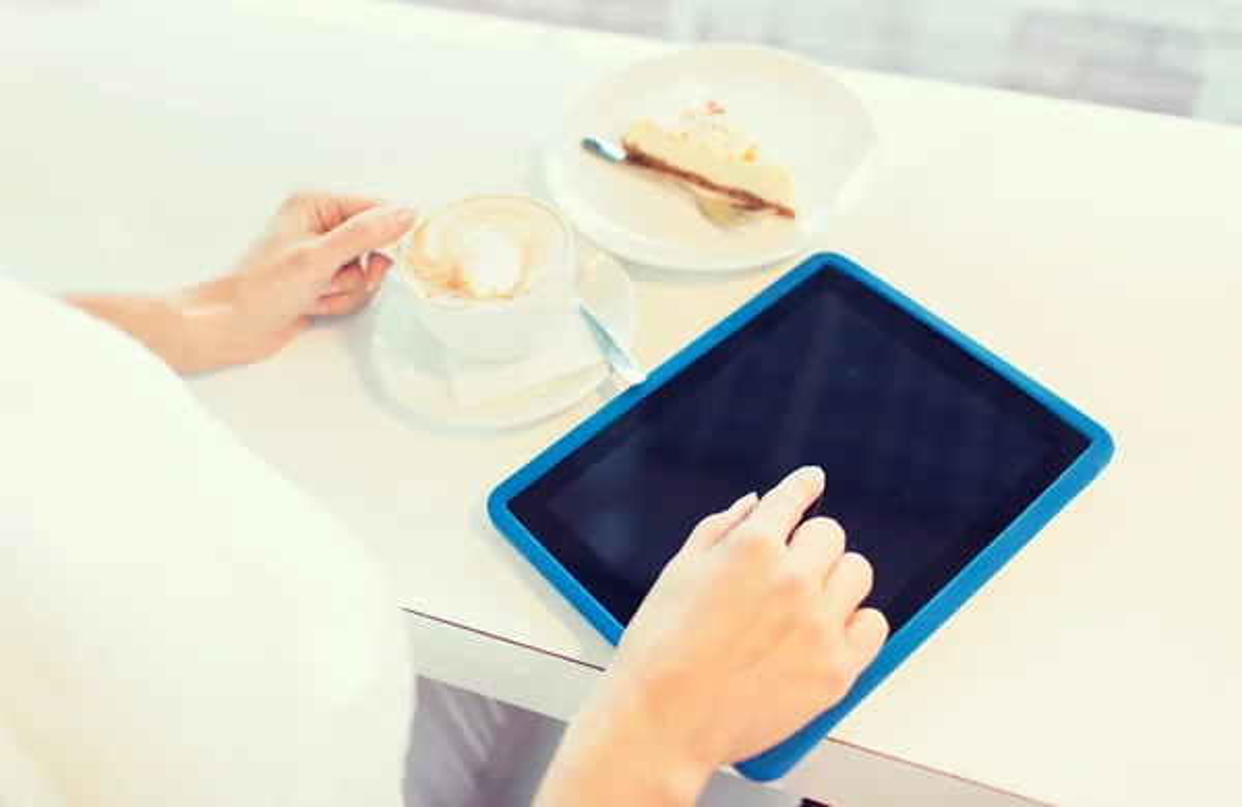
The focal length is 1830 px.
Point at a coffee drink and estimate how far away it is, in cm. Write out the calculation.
Position in the image: (491, 276)
Endpoints: (402, 280), (576, 272)
Apparent span = sqrt((576 - 402)**2 + (280 - 272)**2) = 174 px
Physical span ~ 9.3 cm
Depth = focal length * physical span / apparent span = 1830 * 9.3 / 174 = 97.8 cm
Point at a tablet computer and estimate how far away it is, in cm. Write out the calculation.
Position in the image: (793, 410)
Endpoints: (489, 503), (1098, 429)
Apparent span = sqrt((1098 - 489)**2 + (503 - 429)**2) = 613 px
Physical span ~ 31.4 cm
Depth = focal length * physical span / apparent span = 1830 * 31.4 / 613 = 93.7 cm
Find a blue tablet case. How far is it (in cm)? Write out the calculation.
Position in the image: (930, 609)
Endpoints: (501, 528), (1104, 466)
Apparent span = sqrt((1104 - 501)**2 + (528 - 466)**2) = 606 px
Physical span ~ 29.6 cm
Depth = focal length * physical span / apparent span = 1830 * 29.6 / 606 = 89.4 cm
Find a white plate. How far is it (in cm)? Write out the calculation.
Position in the image: (762, 108)
Endpoints: (551, 187), (874, 133)
Apparent span = sqrt((874 - 551)**2 + (187 - 133)**2) = 327 px
Physical span ~ 19.5 cm
Depth = focal length * physical span / apparent span = 1830 * 19.5 / 327 = 109.1 cm
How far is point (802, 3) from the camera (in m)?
1.383
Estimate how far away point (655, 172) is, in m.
1.094
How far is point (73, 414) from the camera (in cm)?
69.7
